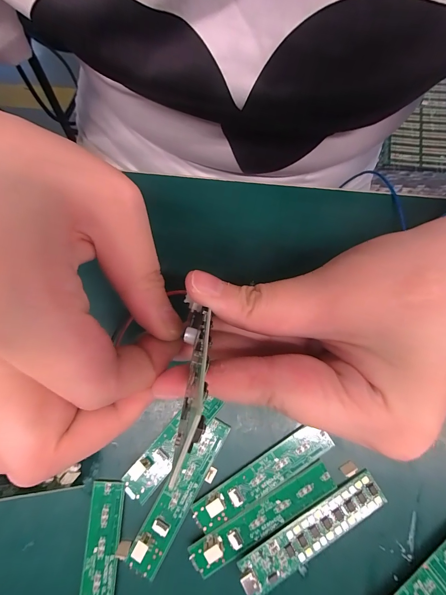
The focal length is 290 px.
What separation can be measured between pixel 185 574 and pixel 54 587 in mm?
69

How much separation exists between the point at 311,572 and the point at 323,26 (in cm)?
27.4

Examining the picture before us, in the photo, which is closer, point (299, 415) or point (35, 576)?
point (299, 415)

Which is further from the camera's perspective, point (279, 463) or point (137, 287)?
point (279, 463)

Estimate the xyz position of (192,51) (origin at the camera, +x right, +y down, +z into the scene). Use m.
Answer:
(-0.017, -0.136, 0.162)

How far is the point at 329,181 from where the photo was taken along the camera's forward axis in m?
0.310

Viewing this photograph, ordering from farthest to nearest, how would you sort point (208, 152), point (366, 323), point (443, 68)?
point (208, 152), point (443, 68), point (366, 323)

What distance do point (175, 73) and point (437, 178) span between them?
1.833 ft

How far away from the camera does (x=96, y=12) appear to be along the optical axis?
0.490 ft

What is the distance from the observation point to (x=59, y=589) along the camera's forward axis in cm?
15.2

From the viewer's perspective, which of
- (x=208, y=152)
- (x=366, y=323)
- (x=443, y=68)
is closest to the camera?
(x=366, y=323)

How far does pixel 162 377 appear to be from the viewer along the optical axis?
103 mm

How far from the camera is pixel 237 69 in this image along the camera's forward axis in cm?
16.2

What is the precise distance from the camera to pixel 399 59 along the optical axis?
0.144m

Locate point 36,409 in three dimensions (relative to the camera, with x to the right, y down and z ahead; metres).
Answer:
(-0.052, 0.031, 0.082)

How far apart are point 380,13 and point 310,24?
3.0 centimetres

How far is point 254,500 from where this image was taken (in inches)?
6.19

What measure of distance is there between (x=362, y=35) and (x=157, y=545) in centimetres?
27.2

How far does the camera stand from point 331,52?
14.6 cm

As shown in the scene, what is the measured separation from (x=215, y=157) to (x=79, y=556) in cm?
29.3

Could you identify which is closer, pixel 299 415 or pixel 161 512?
pixel 299 415

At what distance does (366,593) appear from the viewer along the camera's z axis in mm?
150

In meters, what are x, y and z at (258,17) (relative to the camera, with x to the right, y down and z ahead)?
(0.018, -0.140, 0.147)
